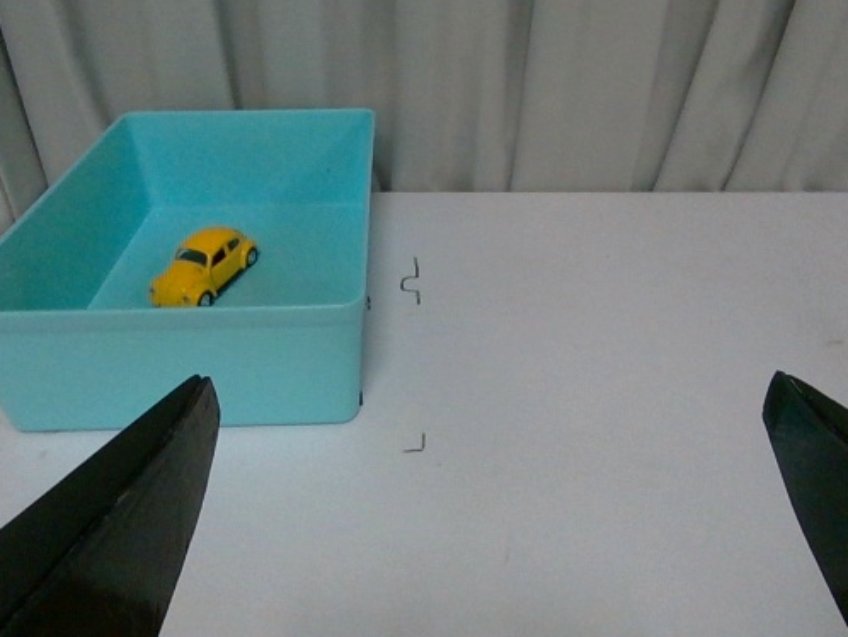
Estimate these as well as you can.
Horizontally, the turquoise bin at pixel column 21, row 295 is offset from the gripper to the left.
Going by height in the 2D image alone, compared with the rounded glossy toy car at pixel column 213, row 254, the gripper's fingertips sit lower.
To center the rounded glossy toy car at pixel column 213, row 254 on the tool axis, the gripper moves 6 inches left and 8 inches down.
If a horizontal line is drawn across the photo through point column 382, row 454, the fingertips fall above it.
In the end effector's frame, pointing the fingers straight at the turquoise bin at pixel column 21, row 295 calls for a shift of 10 inches left and 7 inches down.
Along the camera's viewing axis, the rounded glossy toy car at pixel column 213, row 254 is 20 inches out.
